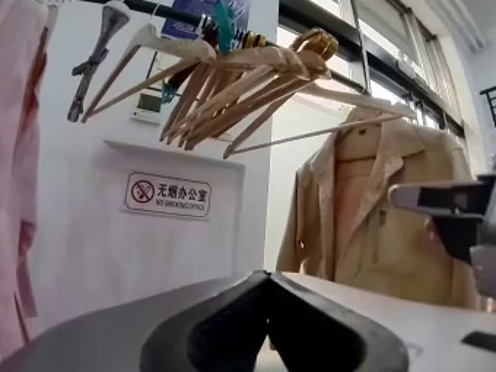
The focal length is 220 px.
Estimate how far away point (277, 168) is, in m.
1.106
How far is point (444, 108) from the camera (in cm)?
217.3
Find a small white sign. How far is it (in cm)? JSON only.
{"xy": [168, 194], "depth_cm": 61.8}
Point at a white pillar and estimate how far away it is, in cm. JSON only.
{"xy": [162, 274], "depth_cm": 56.5}
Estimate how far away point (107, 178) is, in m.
0.548
